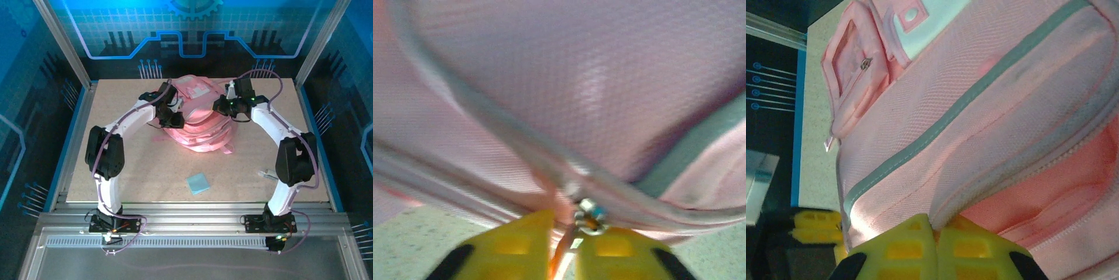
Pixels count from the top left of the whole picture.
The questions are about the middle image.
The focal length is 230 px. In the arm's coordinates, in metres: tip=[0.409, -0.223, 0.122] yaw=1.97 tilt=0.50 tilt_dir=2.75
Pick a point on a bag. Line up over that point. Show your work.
Bag: pixel (594, 87)
Where the gripper would land: (561, 221)
Error right in the image ≈ 0.002 m
Error up in the image ≈ 0.052 m
Image right, in the arm's axes = (cos(yaw), sin(yaw)) = (cos(1.97), sin(1.97)) = (-0.389, 0.921)
Image up, in the arm's axes = (-sin(yaw), cos(yaw)) = (-0.921, -0.389)
Move = error right * image right + error up * image up = 0.002 * (-0.389, 0.921) + 0.052 * (-0.921, -0.389) = (-0.049, -0.018) m
Goal = tip + move = (0.409, -0.223) + (-0.049, -0.018) = (0.360, -0.241) m
Distance to move = sqrt((-0.049)^2 + (-0.018)^2) = 0.052 m
Lined up already (within 0.02 m)? 0.052 >= 0.02, so no
